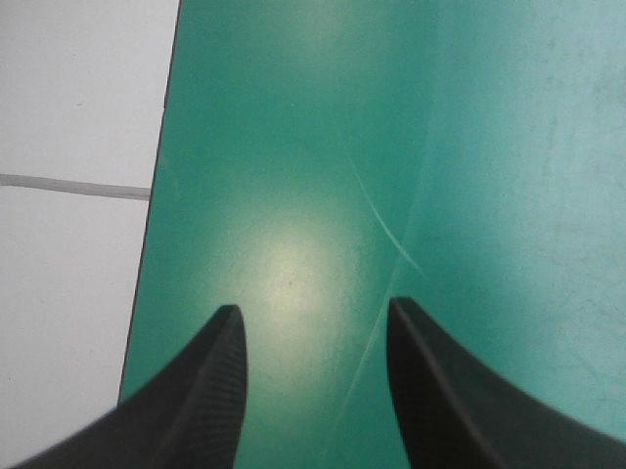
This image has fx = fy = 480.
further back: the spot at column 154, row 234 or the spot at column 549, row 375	The spot at column 154, row 234
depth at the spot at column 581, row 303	27.0 cm
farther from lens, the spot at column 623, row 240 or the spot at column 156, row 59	The spot at column 156, row 59
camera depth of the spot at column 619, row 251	26.6 cm
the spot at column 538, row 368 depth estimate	27.4 cm
